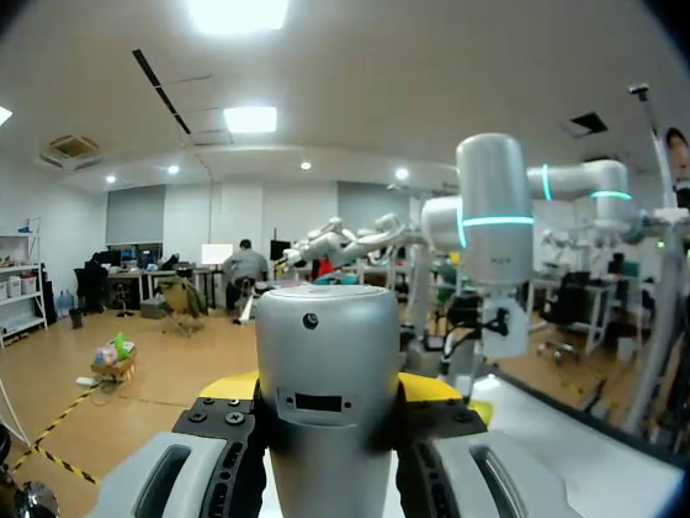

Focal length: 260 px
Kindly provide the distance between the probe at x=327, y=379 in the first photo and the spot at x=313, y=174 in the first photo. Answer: approx. 4.90 m
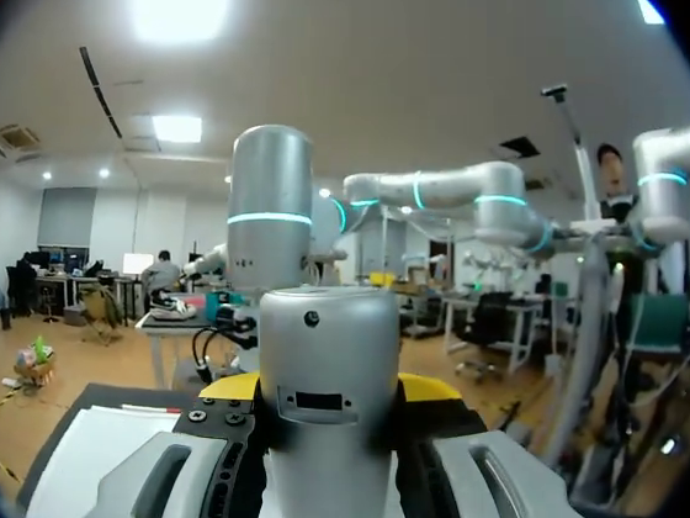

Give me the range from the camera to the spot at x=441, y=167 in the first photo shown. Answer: approx. 4.28 m
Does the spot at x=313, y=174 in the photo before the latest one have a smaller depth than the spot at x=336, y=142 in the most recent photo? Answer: no
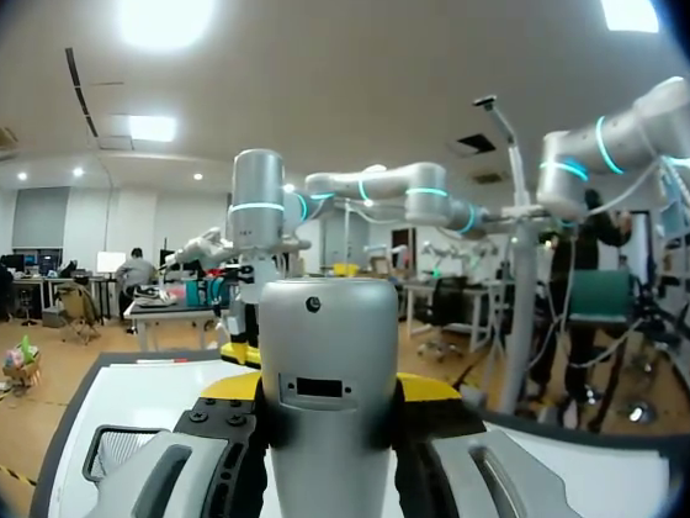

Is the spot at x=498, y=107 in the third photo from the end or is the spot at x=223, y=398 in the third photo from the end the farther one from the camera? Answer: the spot at x=498, y=107 in the third photo from the end
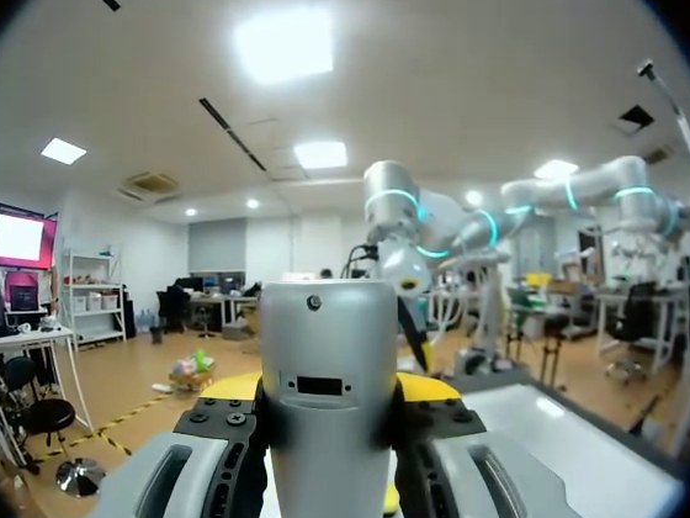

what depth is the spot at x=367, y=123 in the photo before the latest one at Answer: approx. 2.72 m
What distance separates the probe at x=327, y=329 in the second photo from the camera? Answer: approx. 0.07 m
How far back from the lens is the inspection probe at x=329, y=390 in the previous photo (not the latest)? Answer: approx. 0.07 m
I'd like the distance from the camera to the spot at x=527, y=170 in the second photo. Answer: approx. 3.02 m
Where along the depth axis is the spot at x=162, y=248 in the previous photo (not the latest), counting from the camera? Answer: approx. 3.85 m
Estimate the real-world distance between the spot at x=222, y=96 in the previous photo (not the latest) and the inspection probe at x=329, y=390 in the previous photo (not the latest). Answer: approx. 2.80 m
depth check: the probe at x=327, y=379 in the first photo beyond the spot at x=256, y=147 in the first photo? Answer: no
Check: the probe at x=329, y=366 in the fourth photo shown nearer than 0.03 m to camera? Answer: no
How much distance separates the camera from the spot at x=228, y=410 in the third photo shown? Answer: approx. 0.07 m
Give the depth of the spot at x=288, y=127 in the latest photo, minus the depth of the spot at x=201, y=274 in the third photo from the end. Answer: 1.09 m
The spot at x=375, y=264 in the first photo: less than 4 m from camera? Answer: no
